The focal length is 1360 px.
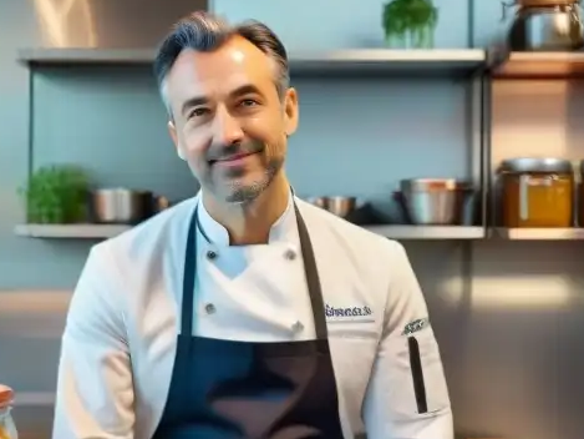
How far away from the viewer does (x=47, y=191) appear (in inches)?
148

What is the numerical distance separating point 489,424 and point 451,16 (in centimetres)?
121

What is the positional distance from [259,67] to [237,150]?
136mm

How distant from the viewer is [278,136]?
222cm

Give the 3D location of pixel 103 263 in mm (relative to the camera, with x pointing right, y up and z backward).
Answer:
(-330, -78, -2378)

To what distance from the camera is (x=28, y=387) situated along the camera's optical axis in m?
4.05

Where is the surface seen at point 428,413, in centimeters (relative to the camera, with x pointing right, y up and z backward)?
(24, -34, -238)

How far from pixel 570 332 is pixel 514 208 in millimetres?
577

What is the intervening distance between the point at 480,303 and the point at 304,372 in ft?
5.78

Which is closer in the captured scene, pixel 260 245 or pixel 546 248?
pixel 260 245

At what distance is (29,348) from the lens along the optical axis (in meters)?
4.06

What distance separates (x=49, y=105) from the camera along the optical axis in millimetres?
4080

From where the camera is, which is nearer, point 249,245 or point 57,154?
point 249,245

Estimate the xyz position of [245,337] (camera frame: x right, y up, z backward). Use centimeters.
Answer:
(-8, -21, -238)

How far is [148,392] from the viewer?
236 cm

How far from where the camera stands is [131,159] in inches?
160

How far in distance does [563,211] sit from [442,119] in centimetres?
55

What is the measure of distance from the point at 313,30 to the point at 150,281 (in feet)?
5.98

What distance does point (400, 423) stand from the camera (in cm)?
238

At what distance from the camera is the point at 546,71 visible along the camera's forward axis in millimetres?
3886

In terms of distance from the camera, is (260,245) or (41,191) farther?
(41,191)
